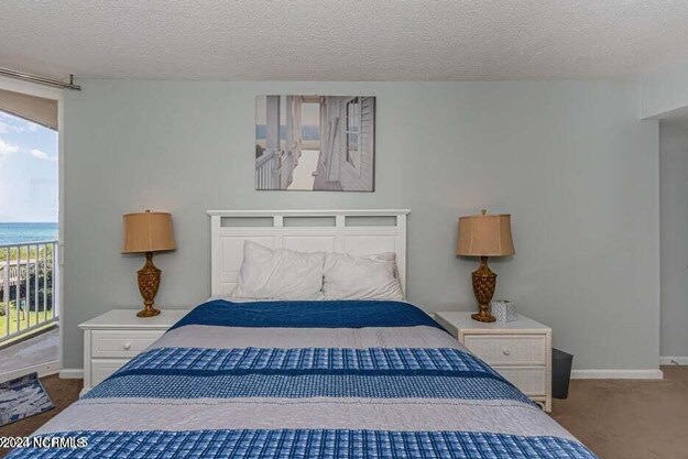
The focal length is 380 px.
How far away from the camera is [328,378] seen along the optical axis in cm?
133

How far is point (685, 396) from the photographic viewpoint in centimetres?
273

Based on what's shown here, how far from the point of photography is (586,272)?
306cm

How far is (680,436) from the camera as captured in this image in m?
2.24

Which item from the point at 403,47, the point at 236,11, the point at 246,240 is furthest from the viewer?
the point at 246,240

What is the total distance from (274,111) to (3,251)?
3.05m

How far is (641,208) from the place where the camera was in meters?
3.05

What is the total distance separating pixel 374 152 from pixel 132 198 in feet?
6.34

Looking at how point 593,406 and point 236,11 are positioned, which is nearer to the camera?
point 236,11

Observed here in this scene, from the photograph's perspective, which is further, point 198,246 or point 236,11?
point 198,246

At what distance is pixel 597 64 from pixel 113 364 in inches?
154

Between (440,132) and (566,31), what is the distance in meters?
1.03

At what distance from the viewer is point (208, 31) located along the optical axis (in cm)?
226

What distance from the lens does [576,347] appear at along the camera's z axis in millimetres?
3048

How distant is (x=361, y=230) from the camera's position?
117 inches

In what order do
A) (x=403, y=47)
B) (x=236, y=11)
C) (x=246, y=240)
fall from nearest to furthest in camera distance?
(x=236, y=11), (x=403, y=47), (x=246, y=240)

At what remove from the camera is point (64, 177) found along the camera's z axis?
296 cm

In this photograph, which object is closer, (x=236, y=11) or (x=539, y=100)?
(x=236, y=11)

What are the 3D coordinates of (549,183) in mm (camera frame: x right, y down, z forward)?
(1634, -368, 3046)

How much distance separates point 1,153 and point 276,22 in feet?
13.7

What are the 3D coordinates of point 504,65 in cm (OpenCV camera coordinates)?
(115, -117, 274)

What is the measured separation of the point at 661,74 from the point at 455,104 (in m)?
1.49

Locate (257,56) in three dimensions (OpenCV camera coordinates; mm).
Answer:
(-591, -1176, 2592)
